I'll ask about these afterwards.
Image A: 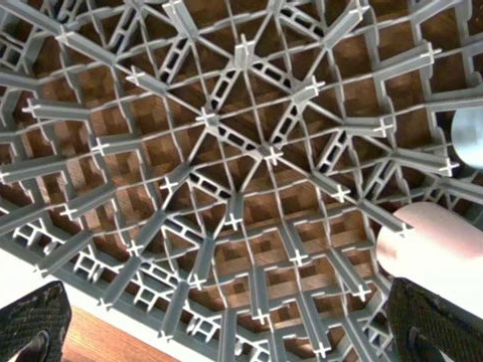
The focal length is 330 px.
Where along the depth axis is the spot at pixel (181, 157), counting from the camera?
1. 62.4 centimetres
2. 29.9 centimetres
2. 29.9 centimetres
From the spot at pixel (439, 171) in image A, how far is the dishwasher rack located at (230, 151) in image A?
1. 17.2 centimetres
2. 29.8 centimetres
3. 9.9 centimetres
1. 17.2 centimetres
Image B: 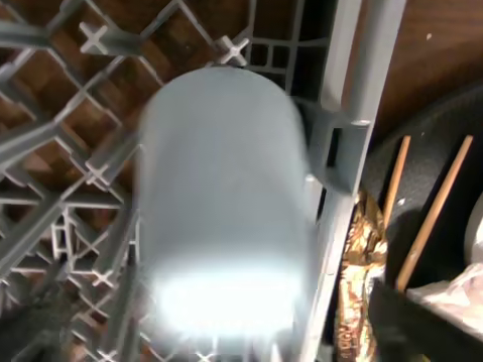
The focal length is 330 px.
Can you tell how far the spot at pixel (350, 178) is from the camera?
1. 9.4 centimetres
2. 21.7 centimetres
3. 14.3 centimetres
3. 14.3 centimetres
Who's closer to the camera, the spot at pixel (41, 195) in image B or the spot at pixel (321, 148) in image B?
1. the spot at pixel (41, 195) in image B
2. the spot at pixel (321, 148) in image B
2. the spot at pixel (321, 148) in image B
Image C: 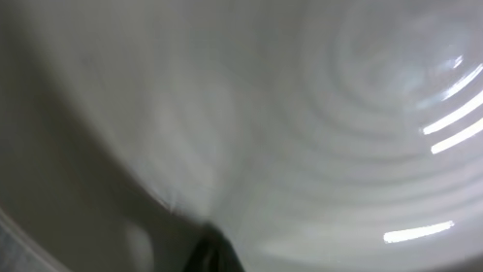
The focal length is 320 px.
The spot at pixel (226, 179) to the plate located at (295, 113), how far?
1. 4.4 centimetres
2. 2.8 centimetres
2. 2.8 centimetres
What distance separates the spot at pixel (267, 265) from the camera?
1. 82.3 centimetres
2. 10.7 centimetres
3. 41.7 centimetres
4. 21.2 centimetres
2. 10.7 centimetres
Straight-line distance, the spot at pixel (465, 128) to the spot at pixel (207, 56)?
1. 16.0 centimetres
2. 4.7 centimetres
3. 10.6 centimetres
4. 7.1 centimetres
4. 7.1 centimetres
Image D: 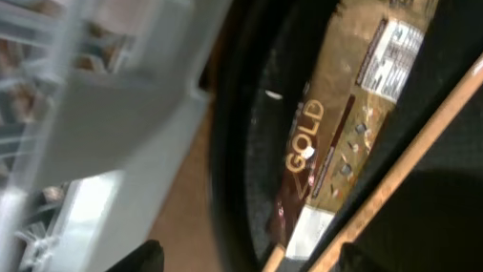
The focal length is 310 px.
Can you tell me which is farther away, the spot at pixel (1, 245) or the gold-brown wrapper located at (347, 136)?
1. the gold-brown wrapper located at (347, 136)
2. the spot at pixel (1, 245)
1. the gold-brown wrapper located at (347, 136)
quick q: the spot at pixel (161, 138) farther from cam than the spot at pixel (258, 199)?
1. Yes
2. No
2. No
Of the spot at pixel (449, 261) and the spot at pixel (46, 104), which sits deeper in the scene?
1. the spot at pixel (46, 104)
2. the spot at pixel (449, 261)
2. the spot at pixel (449, 261)
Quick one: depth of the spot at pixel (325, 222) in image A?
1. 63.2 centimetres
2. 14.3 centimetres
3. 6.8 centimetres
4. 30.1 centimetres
4. 30.1 centimetres
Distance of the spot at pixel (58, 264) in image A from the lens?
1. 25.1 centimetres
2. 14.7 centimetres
1. 25.1 centimetres
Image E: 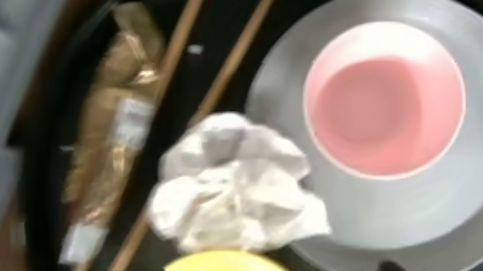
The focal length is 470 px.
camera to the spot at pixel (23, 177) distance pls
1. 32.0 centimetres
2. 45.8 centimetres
1. 32.0 centimetres
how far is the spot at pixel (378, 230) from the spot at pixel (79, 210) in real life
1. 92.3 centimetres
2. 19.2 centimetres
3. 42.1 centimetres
2. 19.2 centimetres
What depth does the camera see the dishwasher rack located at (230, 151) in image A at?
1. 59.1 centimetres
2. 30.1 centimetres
2. 30.1 centimetres
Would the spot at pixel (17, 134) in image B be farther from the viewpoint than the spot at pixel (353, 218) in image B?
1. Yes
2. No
2. No
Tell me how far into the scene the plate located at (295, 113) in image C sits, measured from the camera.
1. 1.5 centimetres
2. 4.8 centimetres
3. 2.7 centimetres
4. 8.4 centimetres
4. 8.4 centimetres
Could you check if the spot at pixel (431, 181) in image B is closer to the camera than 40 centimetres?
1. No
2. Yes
2. Yes
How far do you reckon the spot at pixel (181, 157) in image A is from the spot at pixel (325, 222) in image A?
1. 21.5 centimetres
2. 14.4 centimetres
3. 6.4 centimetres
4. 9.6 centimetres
2. 14.4 centimetres
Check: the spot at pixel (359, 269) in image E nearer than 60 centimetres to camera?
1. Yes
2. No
1. Yes
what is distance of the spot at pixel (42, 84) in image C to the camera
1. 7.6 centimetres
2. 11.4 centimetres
1. 7.6 centimetres
